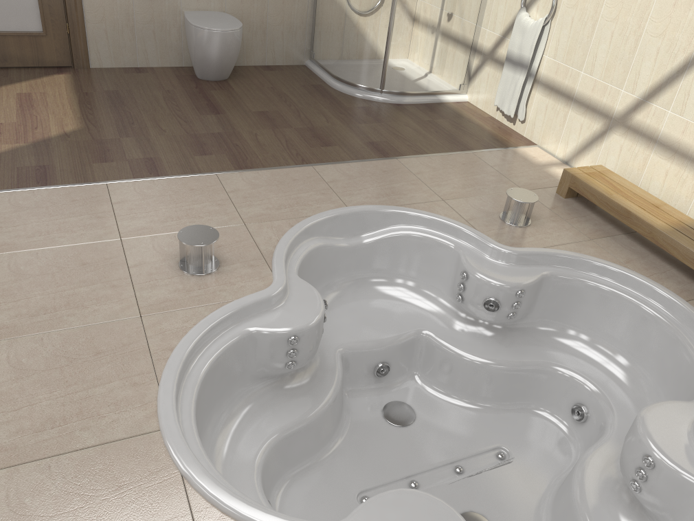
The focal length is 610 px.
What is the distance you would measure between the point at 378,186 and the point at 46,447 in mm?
1936

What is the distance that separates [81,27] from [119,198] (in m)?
1.86

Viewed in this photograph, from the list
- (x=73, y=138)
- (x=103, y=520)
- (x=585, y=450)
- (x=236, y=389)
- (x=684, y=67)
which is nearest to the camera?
(x=103, y=520)

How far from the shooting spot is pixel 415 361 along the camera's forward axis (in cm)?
281

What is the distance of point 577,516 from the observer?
80.8 inches

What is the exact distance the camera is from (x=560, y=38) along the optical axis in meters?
3.48

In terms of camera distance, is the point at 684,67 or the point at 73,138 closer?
the point at 684,67

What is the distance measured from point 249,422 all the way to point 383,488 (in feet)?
1.93

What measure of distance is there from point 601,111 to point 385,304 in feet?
5.29

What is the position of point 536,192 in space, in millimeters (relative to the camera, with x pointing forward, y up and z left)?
(3181, 354, -989)

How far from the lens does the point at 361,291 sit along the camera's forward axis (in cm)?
291

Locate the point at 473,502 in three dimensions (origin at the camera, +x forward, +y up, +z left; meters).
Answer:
(2.31, -0.92, -0.48)

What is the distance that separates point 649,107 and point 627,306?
1.10 m

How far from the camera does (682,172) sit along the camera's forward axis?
114 inches

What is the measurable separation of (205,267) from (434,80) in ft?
8.34

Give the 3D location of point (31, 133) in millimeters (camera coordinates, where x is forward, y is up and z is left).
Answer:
(3108, 646, 1605)

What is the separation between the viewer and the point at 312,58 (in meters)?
4.58

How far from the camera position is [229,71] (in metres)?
4.08

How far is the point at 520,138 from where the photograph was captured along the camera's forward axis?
3833mm

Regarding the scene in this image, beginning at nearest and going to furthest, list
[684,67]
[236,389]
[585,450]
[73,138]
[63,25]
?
1. [236,389]
2. [585,450]
3. [684,67]
4. [73,138]
5. [63,25]

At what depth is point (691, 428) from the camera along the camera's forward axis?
1927 mm

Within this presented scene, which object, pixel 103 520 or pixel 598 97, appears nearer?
pixel 103 520

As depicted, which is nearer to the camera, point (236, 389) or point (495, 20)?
point (236, 389)
